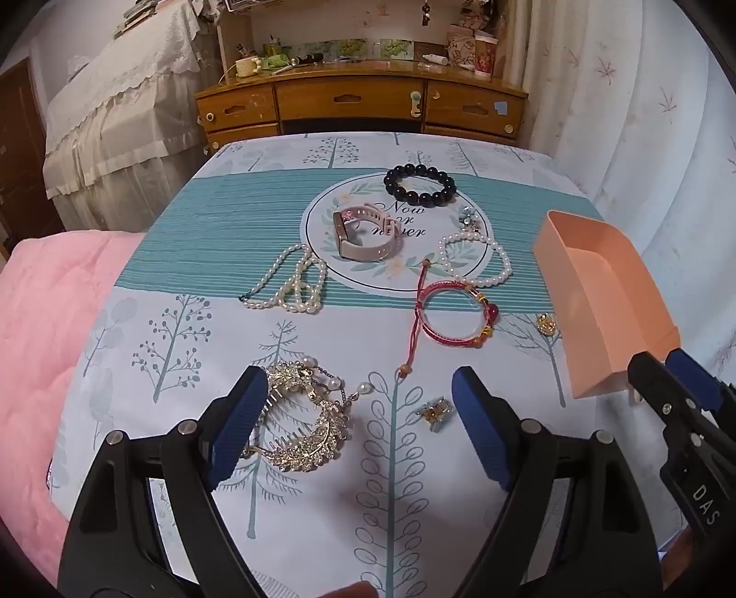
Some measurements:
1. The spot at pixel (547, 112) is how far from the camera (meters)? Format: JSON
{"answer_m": 0.578}
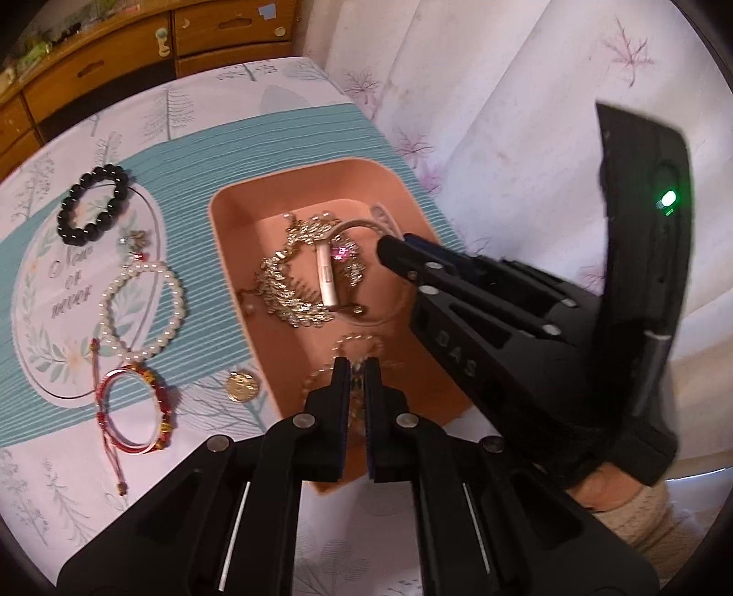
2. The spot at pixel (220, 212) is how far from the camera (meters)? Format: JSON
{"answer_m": 0.158}
